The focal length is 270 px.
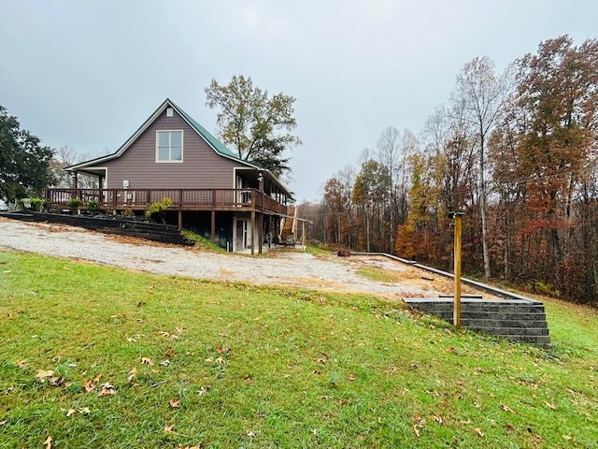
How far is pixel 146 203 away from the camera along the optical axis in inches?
559

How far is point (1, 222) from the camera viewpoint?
12055mm

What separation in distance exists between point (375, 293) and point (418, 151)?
22.6 meters

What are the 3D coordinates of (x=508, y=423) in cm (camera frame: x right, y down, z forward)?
(224, 212, 292)

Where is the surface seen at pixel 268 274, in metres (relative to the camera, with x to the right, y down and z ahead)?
(-0.99, 1.62, 8.91)

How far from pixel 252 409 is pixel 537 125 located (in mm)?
19905

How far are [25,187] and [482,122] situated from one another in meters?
39.5

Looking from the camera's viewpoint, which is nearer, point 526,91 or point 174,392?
point 174,392

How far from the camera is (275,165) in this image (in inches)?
1173

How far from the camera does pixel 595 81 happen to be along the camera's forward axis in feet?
44.4

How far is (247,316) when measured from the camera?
454 centimetres

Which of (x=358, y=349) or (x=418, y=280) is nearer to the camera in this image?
(x=358, y=349)

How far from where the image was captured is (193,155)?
15477mm

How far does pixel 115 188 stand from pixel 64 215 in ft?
8.70

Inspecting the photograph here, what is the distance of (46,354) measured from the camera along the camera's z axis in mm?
2684

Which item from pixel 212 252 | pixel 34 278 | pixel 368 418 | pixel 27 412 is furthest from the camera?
pixel 212 252

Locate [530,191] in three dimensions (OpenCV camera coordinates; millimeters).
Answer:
(13076, -1876, 15492)

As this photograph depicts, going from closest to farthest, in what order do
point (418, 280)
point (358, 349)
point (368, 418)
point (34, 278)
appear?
point (368, 418)
point (358, 349)
point (34, 278)
point (418, 280)

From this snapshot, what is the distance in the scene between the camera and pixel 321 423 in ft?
8.10

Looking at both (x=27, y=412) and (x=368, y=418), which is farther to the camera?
(x=368, y=418)

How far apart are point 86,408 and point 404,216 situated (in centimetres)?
2943

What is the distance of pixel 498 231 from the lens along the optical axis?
713 inches

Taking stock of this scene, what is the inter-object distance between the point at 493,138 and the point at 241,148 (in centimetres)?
2180
